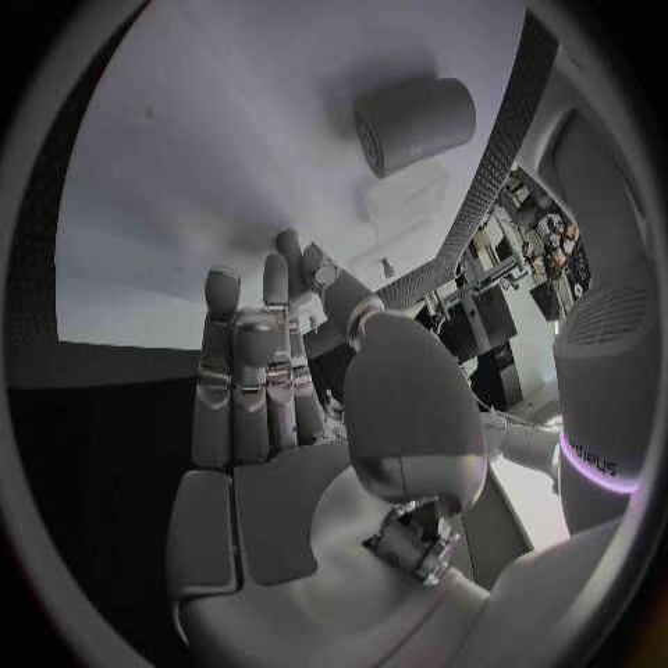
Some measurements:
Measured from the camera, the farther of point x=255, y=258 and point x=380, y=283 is point x=380, y=283.
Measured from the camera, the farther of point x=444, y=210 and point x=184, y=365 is point x=184, y=365.
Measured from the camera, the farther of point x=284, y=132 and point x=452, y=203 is point x=452, y=203.
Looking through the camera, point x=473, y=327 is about 1.00m away.
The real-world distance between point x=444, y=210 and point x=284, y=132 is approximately 0.21m.
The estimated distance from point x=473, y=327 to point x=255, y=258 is 1.34m.
